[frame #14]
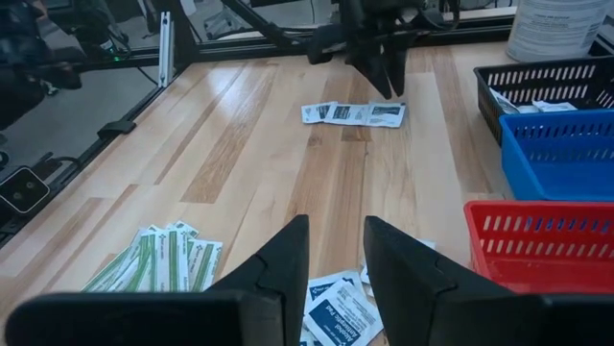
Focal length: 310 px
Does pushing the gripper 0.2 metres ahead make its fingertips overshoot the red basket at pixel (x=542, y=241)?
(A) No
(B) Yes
B
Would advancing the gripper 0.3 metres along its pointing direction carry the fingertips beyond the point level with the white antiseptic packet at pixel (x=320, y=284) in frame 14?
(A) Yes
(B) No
A
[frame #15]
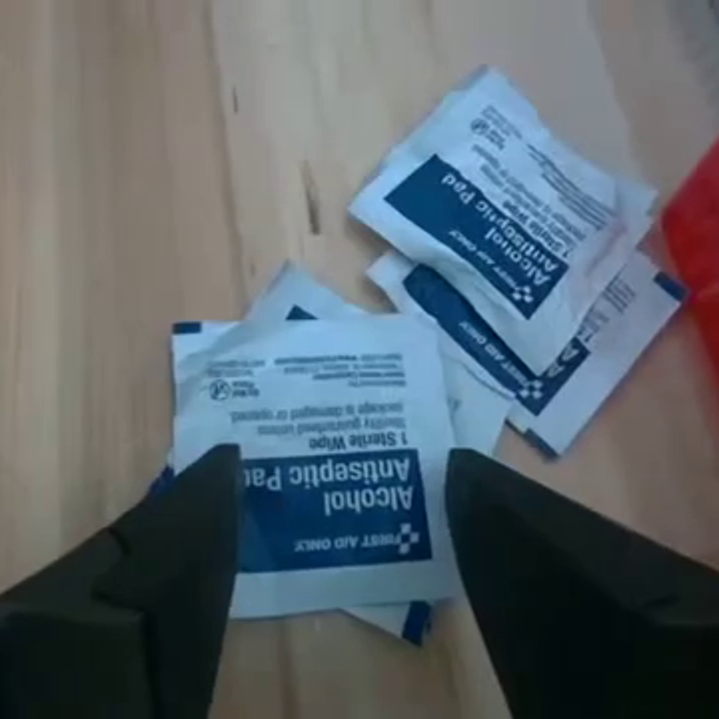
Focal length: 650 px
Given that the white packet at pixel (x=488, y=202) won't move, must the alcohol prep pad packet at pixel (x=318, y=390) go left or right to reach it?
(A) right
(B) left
A
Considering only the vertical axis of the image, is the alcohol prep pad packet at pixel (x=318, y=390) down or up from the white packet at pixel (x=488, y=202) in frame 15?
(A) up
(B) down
B
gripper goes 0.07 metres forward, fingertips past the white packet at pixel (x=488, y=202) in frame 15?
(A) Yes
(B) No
A
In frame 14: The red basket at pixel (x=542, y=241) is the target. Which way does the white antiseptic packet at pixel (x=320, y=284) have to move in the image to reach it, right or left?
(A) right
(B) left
A
